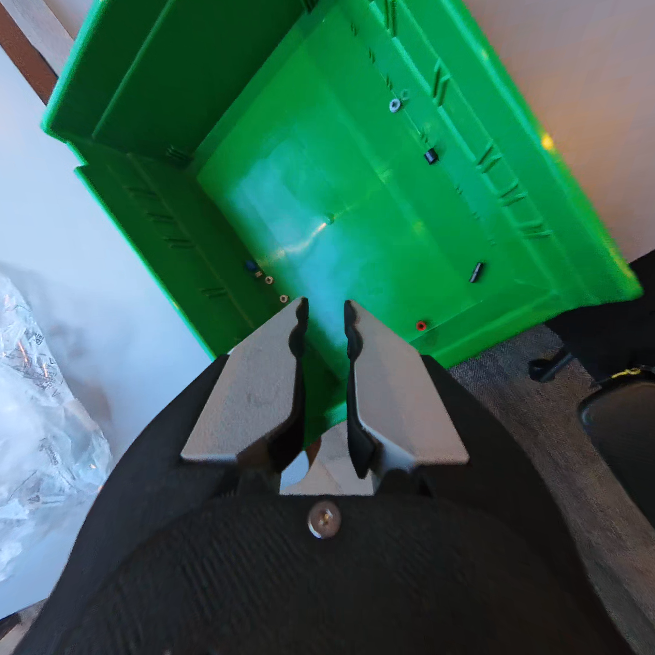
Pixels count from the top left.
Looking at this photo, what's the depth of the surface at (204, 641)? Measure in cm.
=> 3.8
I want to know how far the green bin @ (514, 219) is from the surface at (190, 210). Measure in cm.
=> 25.1
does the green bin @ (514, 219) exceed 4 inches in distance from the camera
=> yep
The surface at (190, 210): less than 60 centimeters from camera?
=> yep
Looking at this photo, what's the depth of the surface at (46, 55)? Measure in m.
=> 0.281
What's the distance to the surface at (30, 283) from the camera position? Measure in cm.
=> 27.0
